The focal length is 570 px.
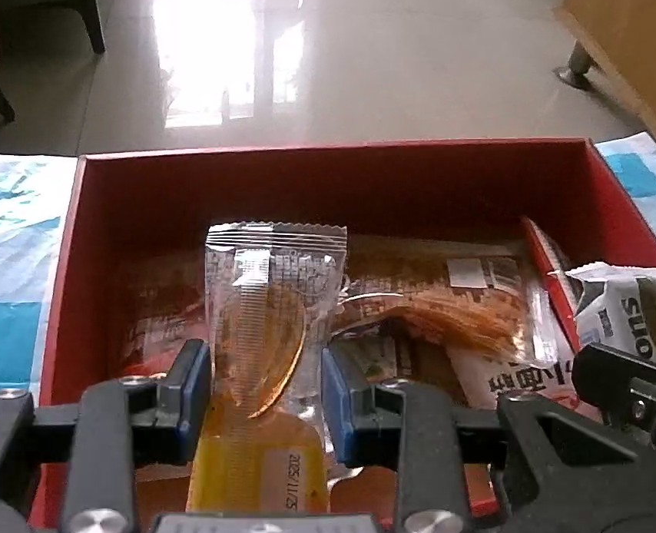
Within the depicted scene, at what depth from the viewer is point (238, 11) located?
38.53 inches

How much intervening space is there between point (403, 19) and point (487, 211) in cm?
81.9

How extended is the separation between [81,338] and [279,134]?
0.61 meters

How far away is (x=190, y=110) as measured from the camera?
0.79 metres

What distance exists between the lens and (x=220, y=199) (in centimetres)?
28.2

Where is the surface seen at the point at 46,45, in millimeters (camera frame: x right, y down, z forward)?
(-490, -386, 862)

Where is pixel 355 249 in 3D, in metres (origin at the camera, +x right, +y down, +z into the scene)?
(0.014, -0.009, 0.295)

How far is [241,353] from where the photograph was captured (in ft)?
0.48

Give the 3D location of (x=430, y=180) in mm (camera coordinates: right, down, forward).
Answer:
(55, -45, 300)

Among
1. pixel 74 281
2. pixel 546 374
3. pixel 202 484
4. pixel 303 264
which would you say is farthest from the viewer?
pixel 546 374

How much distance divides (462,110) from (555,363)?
0.68 metres

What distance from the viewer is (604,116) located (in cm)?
89.2

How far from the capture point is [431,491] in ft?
0.24

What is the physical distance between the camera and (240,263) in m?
0.16

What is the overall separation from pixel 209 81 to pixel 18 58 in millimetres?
354

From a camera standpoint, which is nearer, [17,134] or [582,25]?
[17,134]

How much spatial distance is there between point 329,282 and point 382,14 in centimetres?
99.1

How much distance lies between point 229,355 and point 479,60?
942mm

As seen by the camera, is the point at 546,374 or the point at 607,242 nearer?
the point at 546,374

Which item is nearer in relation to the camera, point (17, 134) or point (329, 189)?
point (329, 189)

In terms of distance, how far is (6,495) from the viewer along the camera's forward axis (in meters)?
0.07

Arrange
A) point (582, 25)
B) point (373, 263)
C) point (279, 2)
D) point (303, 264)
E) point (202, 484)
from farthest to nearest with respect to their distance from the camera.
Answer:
point (279, 2)
point (582, 25)
point (373, 263)
point (303, 264)
point (202, 484)

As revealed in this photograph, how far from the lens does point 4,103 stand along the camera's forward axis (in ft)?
2.34
